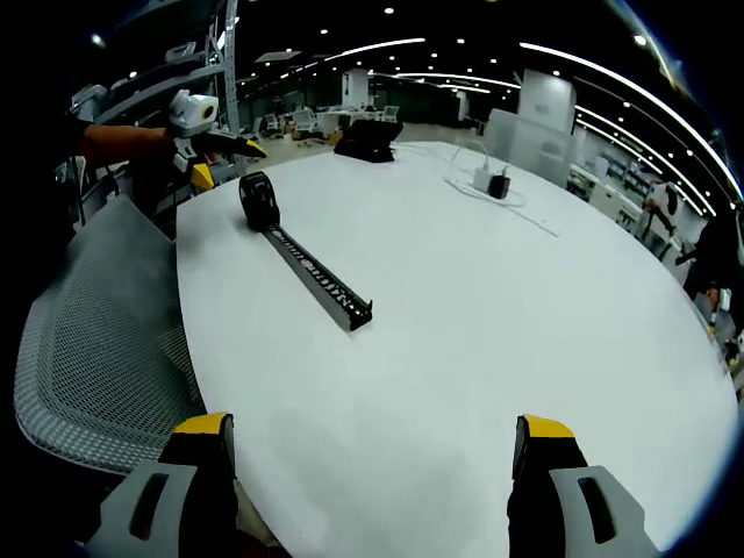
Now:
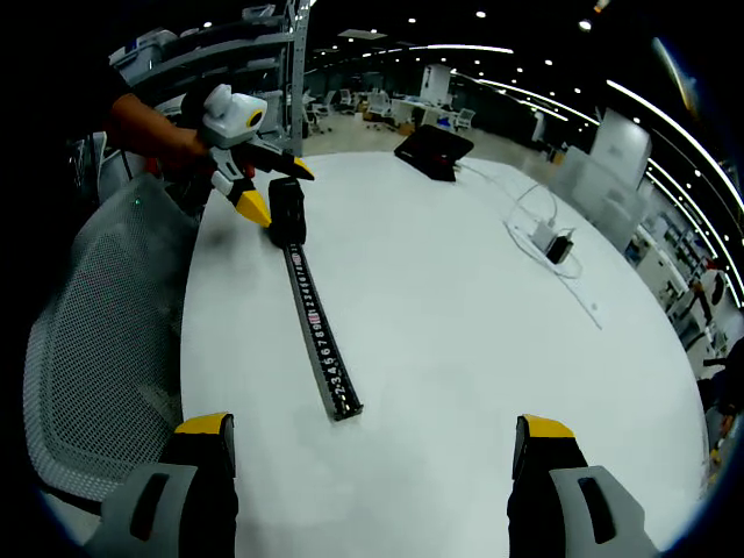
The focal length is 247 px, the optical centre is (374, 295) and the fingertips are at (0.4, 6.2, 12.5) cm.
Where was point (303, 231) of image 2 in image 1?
[278, 216]
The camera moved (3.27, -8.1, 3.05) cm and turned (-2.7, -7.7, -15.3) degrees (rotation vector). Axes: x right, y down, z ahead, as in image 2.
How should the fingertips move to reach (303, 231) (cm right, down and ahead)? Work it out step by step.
In image 1: (278, 216)
Lens distortion: too large to triangulate
Depth by eye ~ 31.8 cm
Right of the camera ~ -9.5 cm
Down from the camera ~ -8.6 cm
Offset = (right, down, depth) - fingertips = (-9.5, -8.6, 31.8) - (0.4, 6.2, 12.5) = (-9.9, -14.8, 19.3) cm
Would closing now pinch that exact spot? no
